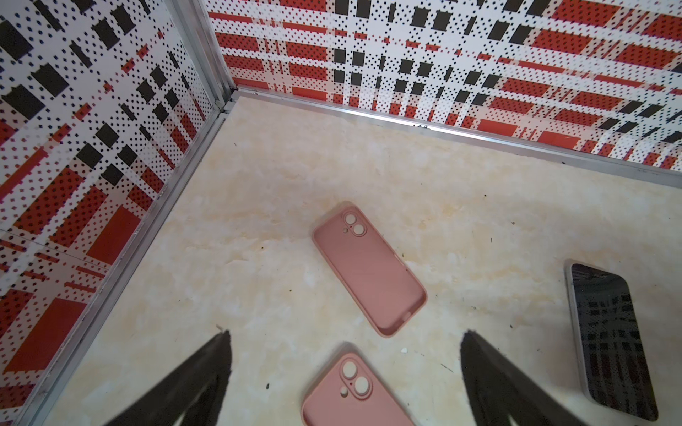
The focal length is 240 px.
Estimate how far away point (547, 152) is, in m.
0.436
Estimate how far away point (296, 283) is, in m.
0.288
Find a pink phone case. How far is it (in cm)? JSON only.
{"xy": [382, 284], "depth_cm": 29.1}
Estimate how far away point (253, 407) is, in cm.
23.3
